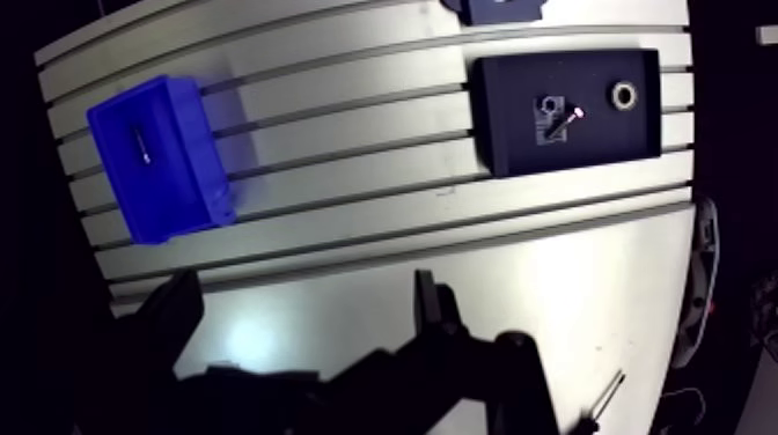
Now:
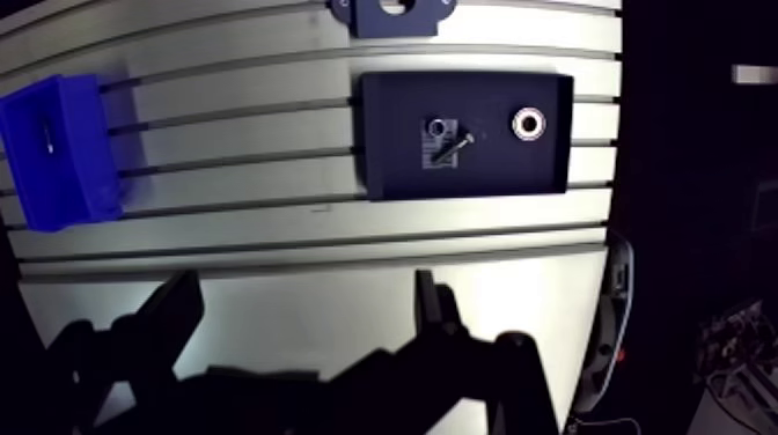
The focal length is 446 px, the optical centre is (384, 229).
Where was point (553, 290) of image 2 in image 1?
[653, 250]
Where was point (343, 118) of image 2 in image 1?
[459, 102]
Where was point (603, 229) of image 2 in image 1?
[689, 189]
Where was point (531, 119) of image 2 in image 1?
[626, 92]
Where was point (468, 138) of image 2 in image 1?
[576, 112]
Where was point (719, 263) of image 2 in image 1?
[766, 222]
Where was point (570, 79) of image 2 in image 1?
[655, 52]
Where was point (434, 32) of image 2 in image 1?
[539, 16]
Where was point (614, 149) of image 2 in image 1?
[692, 114]
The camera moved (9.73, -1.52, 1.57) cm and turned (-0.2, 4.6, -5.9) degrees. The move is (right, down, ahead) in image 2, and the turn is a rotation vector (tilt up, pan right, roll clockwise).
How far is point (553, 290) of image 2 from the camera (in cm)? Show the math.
Same point in image 1: (653, 250)
Lens distortion: too large to triangulate
Depth by eye ~ 51.3 cm
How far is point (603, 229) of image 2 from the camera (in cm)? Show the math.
Same point in image 1: (689, 189)
Lens distortion: too large to triangulate
Depth by eye ~ 49.6 cm
